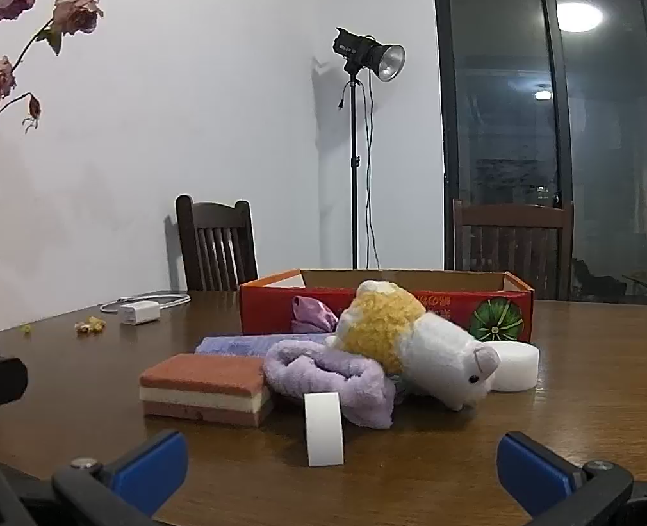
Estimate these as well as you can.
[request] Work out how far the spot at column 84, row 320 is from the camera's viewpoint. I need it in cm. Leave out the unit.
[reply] 75.6
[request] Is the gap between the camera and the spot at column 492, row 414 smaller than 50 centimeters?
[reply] Yes.
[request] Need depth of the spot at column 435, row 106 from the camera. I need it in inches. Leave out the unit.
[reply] 84.3
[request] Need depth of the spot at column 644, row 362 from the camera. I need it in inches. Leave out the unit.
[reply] 16.6
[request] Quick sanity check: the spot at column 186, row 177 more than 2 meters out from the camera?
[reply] No.
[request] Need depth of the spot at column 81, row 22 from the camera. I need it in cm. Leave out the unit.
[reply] 54.9
